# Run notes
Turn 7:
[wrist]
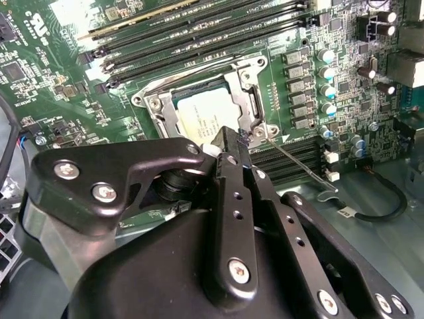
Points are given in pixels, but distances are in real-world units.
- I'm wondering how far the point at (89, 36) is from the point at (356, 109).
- 20.5 cm
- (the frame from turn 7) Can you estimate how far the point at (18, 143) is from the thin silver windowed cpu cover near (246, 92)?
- 16.9 cm
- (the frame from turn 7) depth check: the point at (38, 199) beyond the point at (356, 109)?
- no
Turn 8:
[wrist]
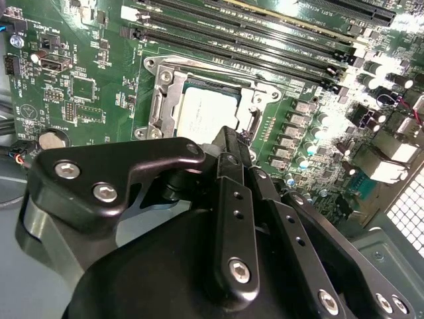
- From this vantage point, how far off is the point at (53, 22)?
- 16.8 cm
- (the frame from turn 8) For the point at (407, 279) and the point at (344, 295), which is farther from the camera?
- the point at (407, 279)
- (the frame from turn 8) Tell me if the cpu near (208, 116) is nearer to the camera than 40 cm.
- yes
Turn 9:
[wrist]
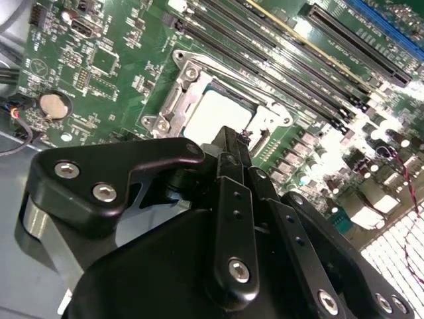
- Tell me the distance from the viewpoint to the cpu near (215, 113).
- 19.4 cm
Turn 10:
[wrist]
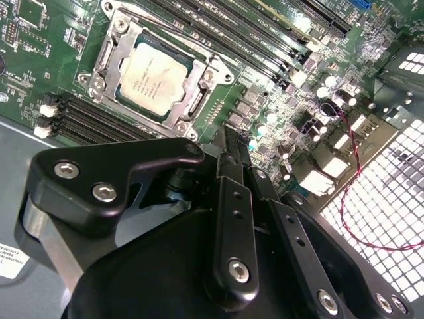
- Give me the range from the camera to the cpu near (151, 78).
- 19.0 cm
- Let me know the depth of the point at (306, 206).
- 11.4 cm
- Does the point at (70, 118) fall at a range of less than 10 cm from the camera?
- no
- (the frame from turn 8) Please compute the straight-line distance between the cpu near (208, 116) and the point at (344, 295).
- 14.3 cm
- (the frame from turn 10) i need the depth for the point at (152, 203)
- 10.2 cm
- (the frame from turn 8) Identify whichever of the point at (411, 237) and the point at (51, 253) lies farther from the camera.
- the point at (411, 237)
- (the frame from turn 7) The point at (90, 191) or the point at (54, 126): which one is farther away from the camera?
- the point at (54, 126)
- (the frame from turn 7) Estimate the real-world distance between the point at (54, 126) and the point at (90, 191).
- 16.3 cm
